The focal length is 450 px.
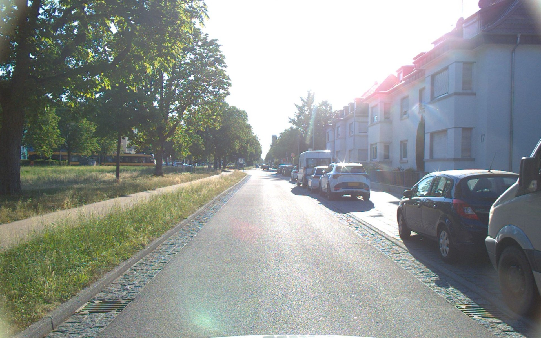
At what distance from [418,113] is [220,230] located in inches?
915

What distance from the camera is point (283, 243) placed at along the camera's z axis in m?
8.98

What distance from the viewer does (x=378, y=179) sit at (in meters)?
29.7

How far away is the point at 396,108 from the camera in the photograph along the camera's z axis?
35.4 meters

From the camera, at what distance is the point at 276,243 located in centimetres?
898

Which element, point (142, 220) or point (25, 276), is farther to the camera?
point (142, 220)

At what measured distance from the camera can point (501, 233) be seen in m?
5.41

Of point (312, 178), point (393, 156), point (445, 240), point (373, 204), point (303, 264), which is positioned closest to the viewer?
point (303, 264)

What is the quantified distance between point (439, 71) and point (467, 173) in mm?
17980

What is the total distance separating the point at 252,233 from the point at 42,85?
27.8 ft

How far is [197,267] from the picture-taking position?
6.85 metres

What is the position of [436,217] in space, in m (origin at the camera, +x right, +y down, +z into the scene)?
(2.88, 0.87, 8.10)

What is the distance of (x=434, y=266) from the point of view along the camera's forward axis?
744 centimetres

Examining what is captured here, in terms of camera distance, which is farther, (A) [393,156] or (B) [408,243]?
(A) [393,156]

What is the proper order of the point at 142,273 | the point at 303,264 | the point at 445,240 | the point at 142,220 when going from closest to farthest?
the point at 142,273 < the point at 303,264 < the point at 445,240 < the point at 142,220

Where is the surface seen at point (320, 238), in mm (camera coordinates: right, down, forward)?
(987, 1472, 9782)

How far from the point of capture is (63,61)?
1583 centimetres

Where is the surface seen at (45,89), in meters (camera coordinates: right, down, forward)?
(-6.60, -2.10, 13.10)

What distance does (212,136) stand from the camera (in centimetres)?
6417

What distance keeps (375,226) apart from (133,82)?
8.56 meters

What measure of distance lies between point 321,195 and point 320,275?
17.0 m

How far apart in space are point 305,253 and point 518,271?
3.74 m

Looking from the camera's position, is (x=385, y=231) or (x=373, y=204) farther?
(x=373, y=204)
